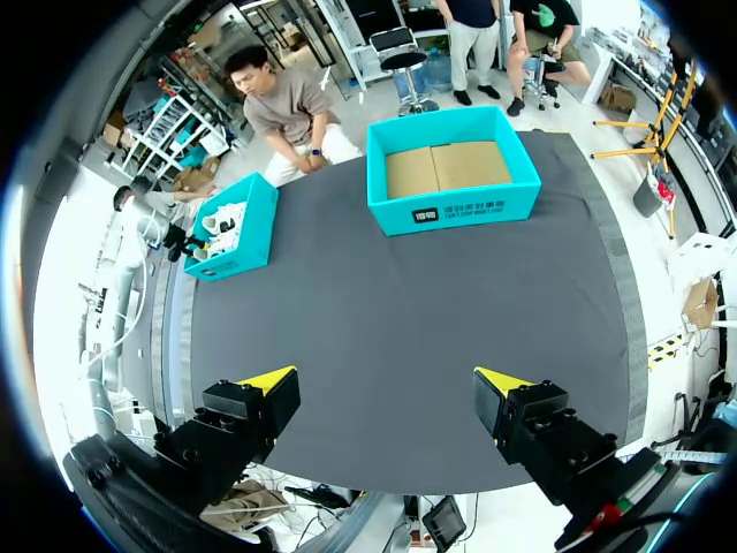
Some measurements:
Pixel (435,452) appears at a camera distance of 43.7 cm.
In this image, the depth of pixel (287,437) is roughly 53.8 cm.
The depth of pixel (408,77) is 141.9 cm.
